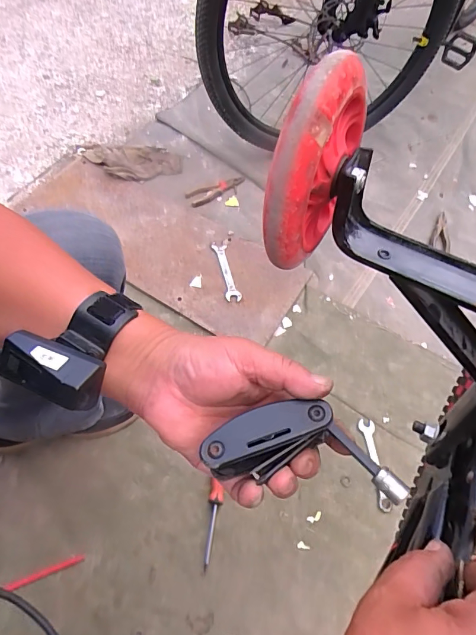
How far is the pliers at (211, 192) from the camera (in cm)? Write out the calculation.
Opposite edges: (190, 202), (245, 179)
Actual size across the view: about 16.1 cm
Size in pixels = sqrt((245 - 190)^2 + (202 - 179)^2) = 60 px
Focal length: about 400 px
Depth = focal length * actual size / size in pixels = 400 * 16.1 / 60 = 107.3 cm
